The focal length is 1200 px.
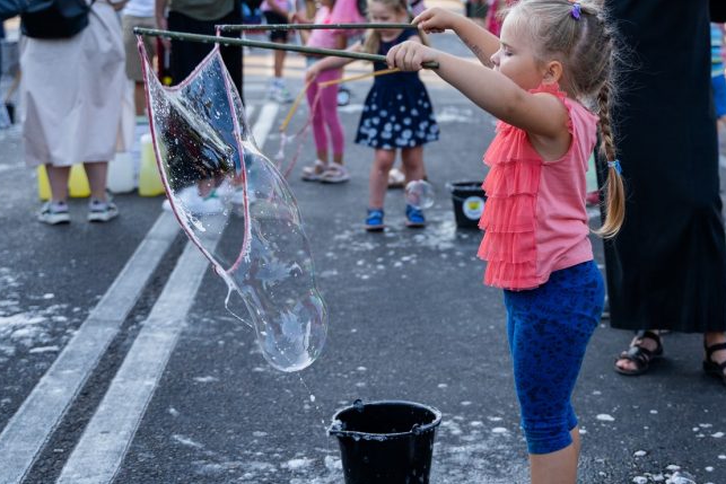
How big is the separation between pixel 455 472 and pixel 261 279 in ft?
2.95

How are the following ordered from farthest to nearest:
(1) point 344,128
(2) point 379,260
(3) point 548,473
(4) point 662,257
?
(1) point 344,128 > (2) point 379,260 > (4) point 662,257 > (3) point 548,473

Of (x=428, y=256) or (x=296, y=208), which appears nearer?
(x=296, y=208)

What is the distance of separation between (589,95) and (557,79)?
143 mm

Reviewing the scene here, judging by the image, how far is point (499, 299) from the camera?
5593 millimetres

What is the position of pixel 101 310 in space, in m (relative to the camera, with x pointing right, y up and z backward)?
(-1.18, -0.31, -5.45)

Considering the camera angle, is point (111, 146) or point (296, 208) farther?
point (111, 146)

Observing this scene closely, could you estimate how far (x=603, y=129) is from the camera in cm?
312

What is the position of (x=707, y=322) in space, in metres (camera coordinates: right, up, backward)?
(1.27, -0.30, -4.40)

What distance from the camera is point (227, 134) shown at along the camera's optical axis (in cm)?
333

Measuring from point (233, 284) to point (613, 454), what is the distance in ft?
4.57

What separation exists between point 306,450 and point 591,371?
128cm

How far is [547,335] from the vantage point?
2979mm

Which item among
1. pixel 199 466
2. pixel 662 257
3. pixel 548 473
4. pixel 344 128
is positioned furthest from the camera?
pixel 344 128

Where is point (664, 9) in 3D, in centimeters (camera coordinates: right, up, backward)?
(107, 83, -423)

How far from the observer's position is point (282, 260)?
3342 millimetres

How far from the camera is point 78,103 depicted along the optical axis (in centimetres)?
713

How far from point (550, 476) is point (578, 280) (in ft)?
1.63

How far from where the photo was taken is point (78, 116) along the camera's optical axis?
710 centimetres

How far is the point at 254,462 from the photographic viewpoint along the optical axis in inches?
147

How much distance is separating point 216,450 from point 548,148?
5.14ft

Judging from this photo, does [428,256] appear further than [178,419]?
Yes

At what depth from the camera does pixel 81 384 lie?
14.6 feet
